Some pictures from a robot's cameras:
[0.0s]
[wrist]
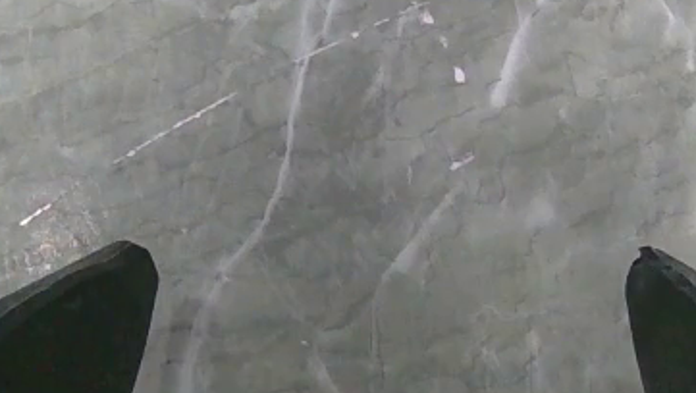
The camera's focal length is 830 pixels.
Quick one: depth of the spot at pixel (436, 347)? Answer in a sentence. The image puts the spot at pixel (436, 347) at a depth of 0.170 metres.
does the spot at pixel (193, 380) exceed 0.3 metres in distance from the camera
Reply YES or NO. NO
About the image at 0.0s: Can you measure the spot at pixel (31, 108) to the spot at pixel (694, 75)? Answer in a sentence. Going straight from the spot at pixel (31, 108) to the spot at pixel (694, 75) covers 0.149 metres.
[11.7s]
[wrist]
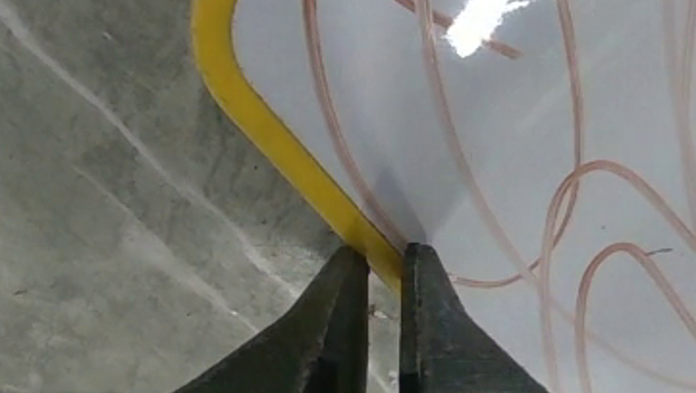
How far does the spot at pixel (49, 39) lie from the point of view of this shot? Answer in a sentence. In camera coordinates, the spot at pixel (49, 39) has a depth of 0.127 metres.
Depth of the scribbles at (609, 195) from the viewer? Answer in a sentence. In this image, the depth of the scribbles at (609, 195) is roughly 0.149 metres.
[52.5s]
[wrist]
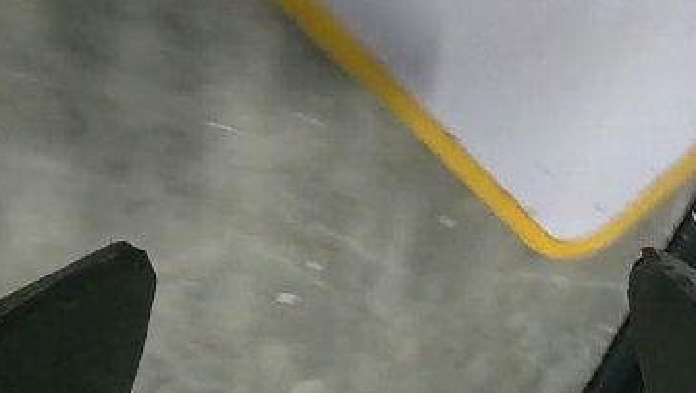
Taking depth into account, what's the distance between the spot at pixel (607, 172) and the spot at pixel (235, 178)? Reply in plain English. Straight-line distance, the spot at pixel (607, 172) to the spot at pixel (235, 178): 0.103 metres.
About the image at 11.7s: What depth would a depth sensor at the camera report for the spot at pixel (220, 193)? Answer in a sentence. The image puts the spot at pixel (220, 193) at a depth of 0.145 metres.
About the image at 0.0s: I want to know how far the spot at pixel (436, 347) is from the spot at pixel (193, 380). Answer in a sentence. The spot at pixel (436, 347) and the spot at pixel (193, 380) sit about 0.048 metres from each other.
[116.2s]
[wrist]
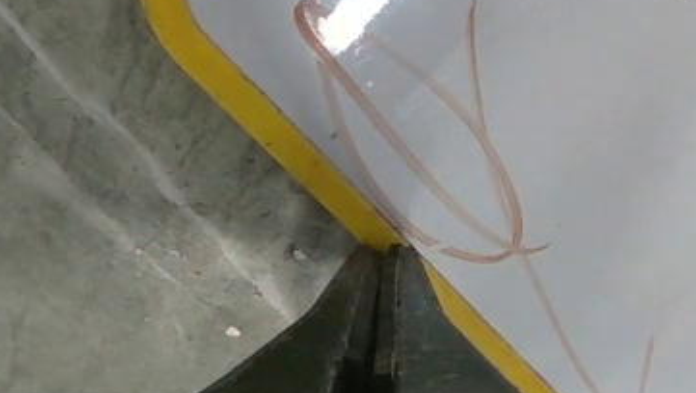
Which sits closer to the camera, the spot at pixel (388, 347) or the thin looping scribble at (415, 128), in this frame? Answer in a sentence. In this photo, of the spot at pixel (388, 347) and the thin looping scribble at (415, 128), the one closer to the camera is the spot at pixel (388, 347).
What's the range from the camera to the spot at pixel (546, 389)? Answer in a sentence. Seen from the camera, the spot at pixel (546, 389) lies at a depth of 0.185 metres.
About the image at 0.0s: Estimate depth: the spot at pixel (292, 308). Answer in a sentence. From the lens, the spot at pixel (292, 308) is about 0.172 metres away.
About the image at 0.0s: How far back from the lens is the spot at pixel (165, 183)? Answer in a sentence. The spot at pixel (165, 183) appears at a camera distance of 0.179 metres.
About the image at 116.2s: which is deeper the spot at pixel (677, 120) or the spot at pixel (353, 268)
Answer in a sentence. For the spot at pixel (677, 120) versus the spot at pixel (353, 268), the deeper object is the spot at pixel (677, 120).
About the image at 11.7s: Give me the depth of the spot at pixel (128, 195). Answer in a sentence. Seen from the camera, the spot at pixel (128, 195) lies at a depth of 0.143 metres.
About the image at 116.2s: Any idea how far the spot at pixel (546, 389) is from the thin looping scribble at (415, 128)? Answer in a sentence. The spot at pixel (546, 389) and the thin looping scribble at (415, 128) sit about 0.078 metres from each other.
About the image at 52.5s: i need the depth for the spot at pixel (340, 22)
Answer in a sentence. The spot at pixel (340, 22) has a depth from the camera of 0.171 metres.
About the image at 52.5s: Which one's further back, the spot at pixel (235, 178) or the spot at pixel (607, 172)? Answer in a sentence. Of the spot at pixel (235, 178) and the spot at pixel (607, 172), the camera is farther from the spot at pixel (607, 172).
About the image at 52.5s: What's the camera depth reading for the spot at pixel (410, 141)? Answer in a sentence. The image puts the spot at pixel (410, 141) at a depth of 0.196 metres.
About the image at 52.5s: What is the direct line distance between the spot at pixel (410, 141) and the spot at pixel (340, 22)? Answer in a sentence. The segment joining the spot at pixel (410, 141) and the spot at pixel (340, 22) has a length of 0.037 metres.
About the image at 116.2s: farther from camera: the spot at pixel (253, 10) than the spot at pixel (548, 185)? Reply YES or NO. NO
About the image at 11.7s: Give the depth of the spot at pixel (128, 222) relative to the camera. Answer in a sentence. Along the camera's viewing axis, the spot at pixel (128, 222) is 0.146 metres out.
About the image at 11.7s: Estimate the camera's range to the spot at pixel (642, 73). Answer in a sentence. Measured from the camera, the spot at pixel (642, 73) is 0.136 metres away.
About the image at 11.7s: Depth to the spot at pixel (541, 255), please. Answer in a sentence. The spot at pixel (541, 255) lies at roughly 0.156 metres from the camera.
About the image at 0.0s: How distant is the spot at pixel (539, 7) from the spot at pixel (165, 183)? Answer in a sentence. The estimated distance from the spot at pixel (539, 7) to the spot at pixel (165, 183) is 0.095 metres.
